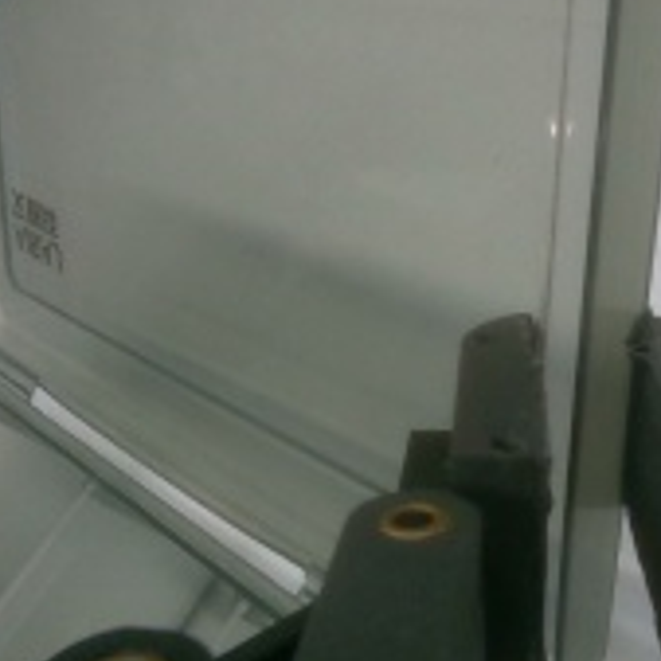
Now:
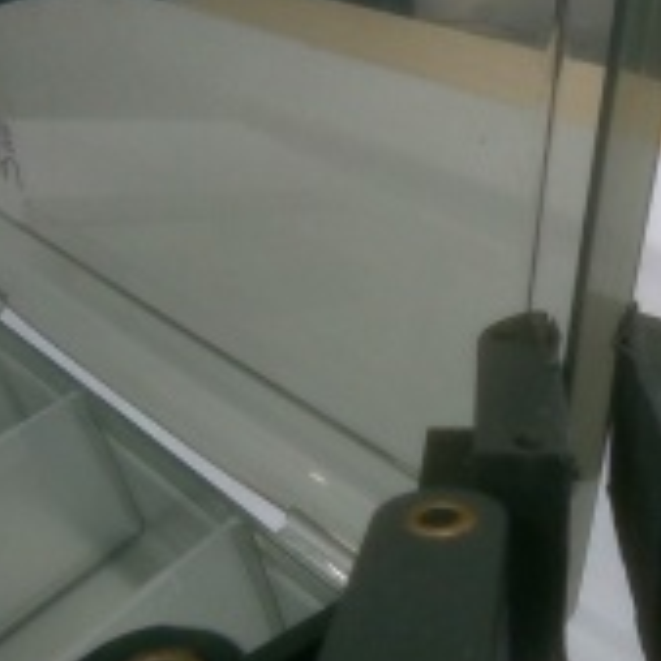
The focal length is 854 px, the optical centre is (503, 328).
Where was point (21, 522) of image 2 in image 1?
[100, 605]
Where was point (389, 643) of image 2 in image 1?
on the gripper
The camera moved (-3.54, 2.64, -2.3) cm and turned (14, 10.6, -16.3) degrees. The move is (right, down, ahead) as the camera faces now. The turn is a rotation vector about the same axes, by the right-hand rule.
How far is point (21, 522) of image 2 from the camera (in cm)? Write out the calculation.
Same point in image 1: (100, 605)
Lens distortion: small
Without the rotation = (100, 605) rotated by (-14, -10.6, 16.3) degrees = (-289, 726)
Shift in x = -289 - 21 = -310 px
Pixels from centre = -289 - 503 = -792 px
Depth = (focal length * move right - pixels from centre * move ahead) / shift = (854 * (-3.54) - (-792) * (-2.3)) / (-310) = (-3023.16 - 1821.6) / (-310) = -4844.76 / (-310) = 15.6 cm
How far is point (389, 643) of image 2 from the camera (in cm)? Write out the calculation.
Same point in image 1: it moves with the camera, so can't triangulate
Depth by eye ~ 5.5 cm
